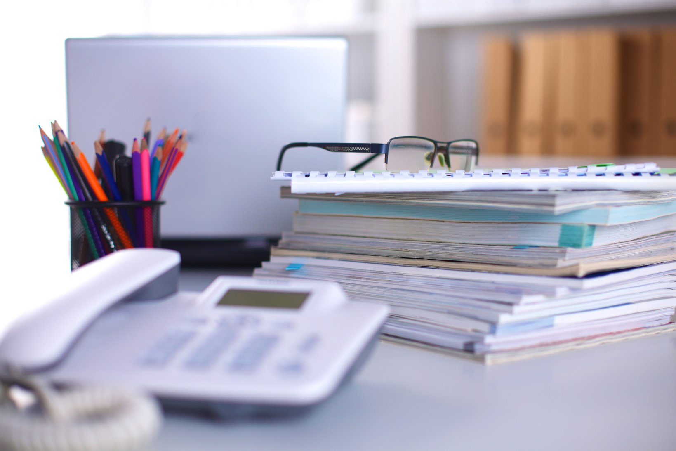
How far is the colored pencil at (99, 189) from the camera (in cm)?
64.0
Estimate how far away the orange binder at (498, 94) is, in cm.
185.2
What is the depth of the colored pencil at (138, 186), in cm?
65.1
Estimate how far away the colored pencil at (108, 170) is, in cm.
65.0
